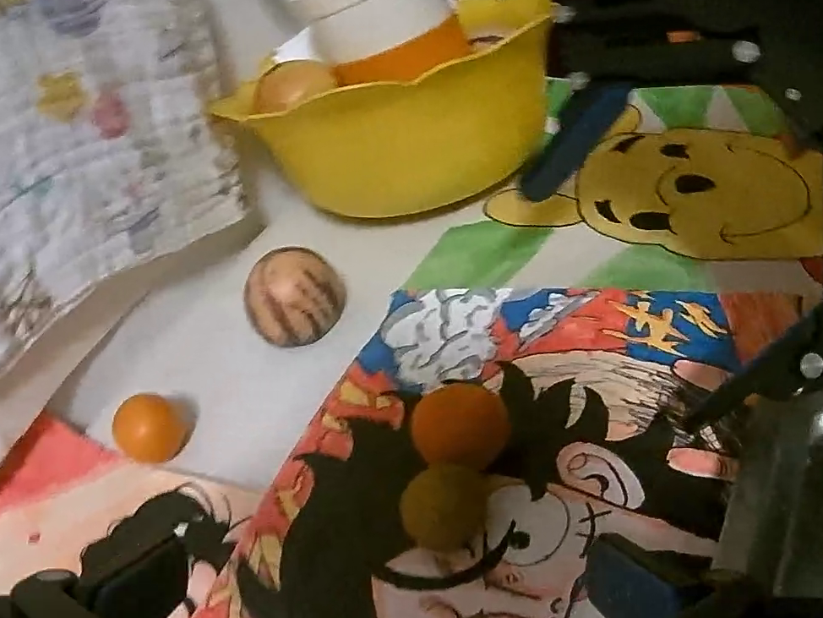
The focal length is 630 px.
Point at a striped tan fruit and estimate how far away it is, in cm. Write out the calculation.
Position in the image: (294, 299)
Opposite edges: (257, 261), (328, 333)
Size in pixels = √((328 - 257)² + (333 - 261)²) = 101 px
Real size ≈ 5.0 cm
Depth = focal length × real size / size in pixels = 630 × 5.0 / 101 = 31.2 cm
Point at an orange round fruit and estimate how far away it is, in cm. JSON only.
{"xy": [459, 423], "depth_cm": 20.8}
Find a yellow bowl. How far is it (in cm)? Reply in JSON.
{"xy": [406, 155], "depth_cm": 31.5}
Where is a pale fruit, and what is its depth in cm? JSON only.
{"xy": [292, 84], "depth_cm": 32.5}
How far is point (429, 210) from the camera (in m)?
0.372
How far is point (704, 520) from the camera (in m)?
0.178
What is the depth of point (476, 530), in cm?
19.6
